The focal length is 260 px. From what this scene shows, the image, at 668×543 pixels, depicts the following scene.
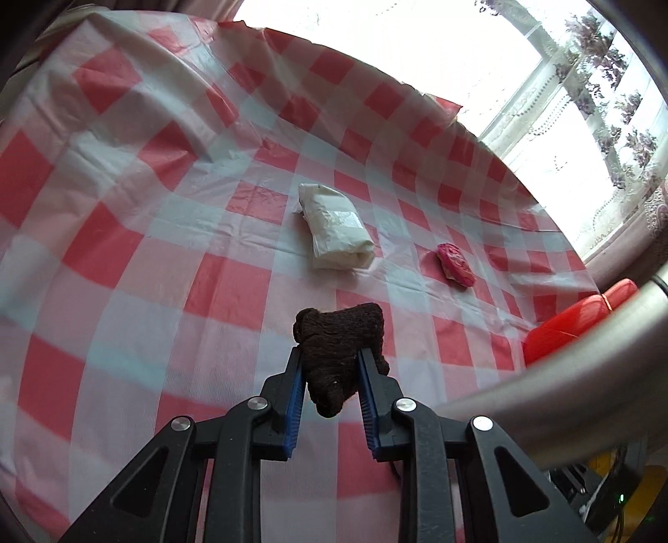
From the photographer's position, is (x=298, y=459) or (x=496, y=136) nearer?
(x=298, y=459)

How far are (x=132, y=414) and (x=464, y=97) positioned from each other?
0.68 metres

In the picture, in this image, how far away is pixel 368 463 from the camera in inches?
5.65

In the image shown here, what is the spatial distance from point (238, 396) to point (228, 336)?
1.57 inches

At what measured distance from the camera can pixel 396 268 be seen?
0.895ft

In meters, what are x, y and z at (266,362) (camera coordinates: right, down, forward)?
(-0.040, 0.047, 0.157)

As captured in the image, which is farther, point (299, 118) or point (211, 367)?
point (299, 118)

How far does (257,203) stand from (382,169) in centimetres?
27.4

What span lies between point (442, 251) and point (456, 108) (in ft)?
1.03

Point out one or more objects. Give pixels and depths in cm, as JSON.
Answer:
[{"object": "red-and-white checked tablecloth", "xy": [125, 251], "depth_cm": 14.7}, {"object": "small pink pouch", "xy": [455, 259], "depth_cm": 30.6}, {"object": "white folded packet", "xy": [334, 230], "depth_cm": 21.0}, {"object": "dark brown knitted cloth", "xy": [340, 330], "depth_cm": 12.1}]

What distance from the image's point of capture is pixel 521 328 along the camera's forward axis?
35.3cm

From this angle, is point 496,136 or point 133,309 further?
point 496,136

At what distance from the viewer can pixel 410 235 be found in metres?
0.33

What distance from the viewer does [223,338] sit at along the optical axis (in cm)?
15.3

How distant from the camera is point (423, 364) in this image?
0.21 m

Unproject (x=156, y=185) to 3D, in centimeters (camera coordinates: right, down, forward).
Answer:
(-15.4, -9.2, 17.8)

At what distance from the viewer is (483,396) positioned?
0.12 m

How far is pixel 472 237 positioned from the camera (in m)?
0.45
